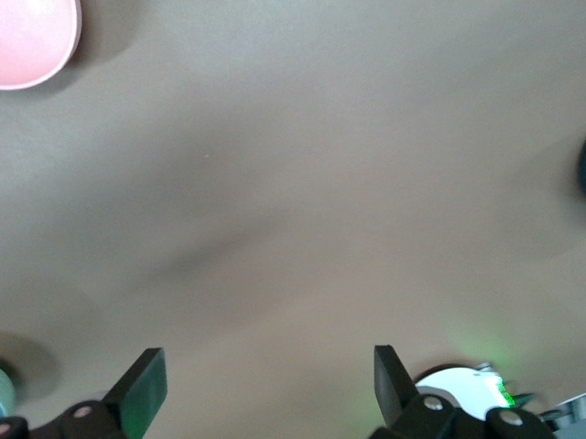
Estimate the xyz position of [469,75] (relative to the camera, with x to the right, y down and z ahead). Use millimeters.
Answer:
(185, -155, 374)

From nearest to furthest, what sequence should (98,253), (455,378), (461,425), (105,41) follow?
(461,425)
(105,41)
(98,253)
(455,378)

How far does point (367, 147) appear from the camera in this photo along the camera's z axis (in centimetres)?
39.7

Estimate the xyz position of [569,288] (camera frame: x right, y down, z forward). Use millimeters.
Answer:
(422, 104, 539)

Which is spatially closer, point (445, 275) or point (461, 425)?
point (461, 425)

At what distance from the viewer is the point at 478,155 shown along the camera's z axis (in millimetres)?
418

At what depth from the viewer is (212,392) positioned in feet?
1.786

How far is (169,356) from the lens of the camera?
1.640 ft

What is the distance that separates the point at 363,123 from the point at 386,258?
0.184 m

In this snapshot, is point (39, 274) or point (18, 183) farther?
point (39, 274)

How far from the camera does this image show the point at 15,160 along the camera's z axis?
0.357m

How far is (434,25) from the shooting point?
1.140ft

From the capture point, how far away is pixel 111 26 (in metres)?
0.315

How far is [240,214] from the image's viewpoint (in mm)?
414

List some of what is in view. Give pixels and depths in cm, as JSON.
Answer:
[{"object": "pink bowl", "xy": [32, 41], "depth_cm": 30.1}]

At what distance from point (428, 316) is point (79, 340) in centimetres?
49.1

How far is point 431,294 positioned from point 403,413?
44.3 cm

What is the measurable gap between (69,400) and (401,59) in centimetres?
63.2
